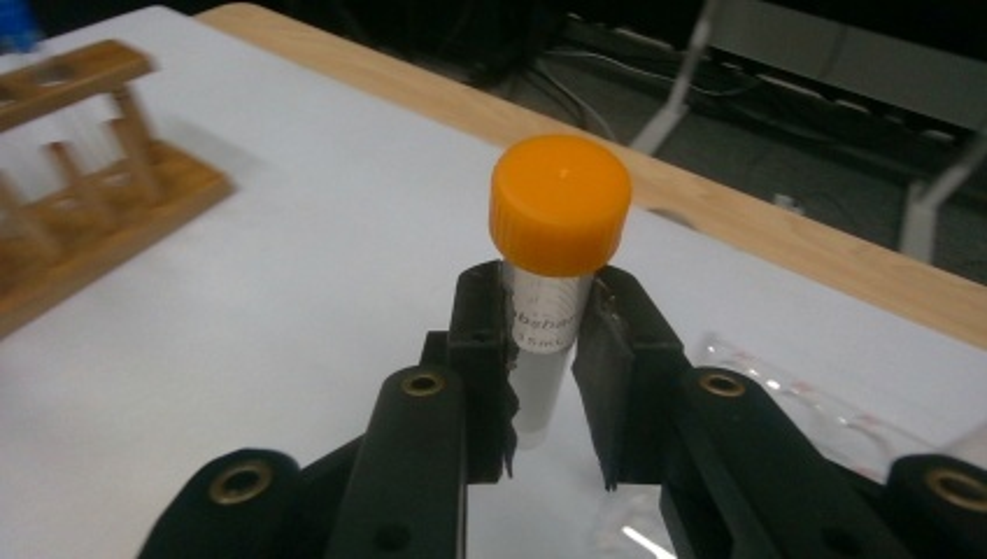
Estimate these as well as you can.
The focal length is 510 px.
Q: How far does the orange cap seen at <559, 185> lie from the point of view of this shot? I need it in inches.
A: 2.3 inches
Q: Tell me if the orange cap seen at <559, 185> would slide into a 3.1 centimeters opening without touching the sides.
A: yes
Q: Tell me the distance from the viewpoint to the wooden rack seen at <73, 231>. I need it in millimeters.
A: 286 millimeters
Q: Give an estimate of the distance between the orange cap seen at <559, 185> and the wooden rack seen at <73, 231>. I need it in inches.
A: 13.2 inches
